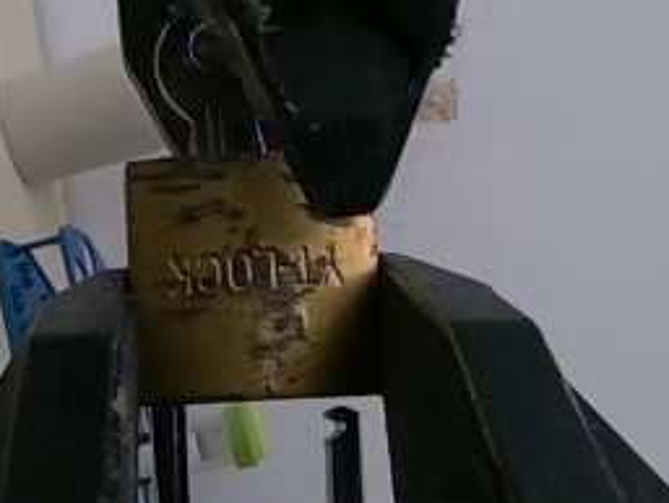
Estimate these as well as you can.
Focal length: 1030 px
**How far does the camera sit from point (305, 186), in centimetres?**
9.6cm

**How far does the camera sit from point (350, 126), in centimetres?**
8.8cm

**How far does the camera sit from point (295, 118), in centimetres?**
8.6cm

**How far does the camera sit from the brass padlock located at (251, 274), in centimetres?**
9.7cm

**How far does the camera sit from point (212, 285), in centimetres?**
9.6cm

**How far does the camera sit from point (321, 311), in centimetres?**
9.8cm

